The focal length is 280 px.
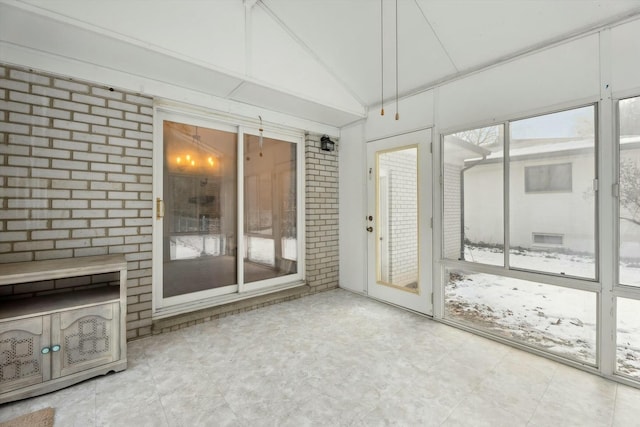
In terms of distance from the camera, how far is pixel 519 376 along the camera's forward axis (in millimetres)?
2240

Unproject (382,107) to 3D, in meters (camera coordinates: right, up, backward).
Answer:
(0.84, 1.42, -3.75)

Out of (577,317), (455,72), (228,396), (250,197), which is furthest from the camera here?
(250,197)

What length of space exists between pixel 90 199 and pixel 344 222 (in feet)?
10.5

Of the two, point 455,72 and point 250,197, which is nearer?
point 455,72

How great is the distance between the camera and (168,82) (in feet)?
9.80

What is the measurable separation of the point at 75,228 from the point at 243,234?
66.5 inches

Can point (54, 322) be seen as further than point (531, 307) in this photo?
No

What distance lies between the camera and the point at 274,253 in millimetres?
4133

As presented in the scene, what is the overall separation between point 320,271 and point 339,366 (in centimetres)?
208

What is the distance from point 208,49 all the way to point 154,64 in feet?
1.70

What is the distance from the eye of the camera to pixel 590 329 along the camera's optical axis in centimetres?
243

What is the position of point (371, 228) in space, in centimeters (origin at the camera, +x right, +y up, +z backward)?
(76, -22, -411)

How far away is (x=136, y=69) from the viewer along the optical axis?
2.72m

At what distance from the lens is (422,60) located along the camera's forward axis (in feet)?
10.1

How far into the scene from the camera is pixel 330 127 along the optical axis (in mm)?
4520

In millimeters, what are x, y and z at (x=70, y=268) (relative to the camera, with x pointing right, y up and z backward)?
(-1873, -413, -2102)

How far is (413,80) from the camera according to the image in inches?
132

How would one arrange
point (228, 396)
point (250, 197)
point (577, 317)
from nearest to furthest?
point (228, 396)
point (577, 317)
point (250, 197)

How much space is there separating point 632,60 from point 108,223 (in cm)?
464

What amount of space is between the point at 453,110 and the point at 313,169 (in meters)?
2.04

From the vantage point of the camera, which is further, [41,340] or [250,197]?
[250,197]

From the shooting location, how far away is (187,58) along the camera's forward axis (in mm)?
2580
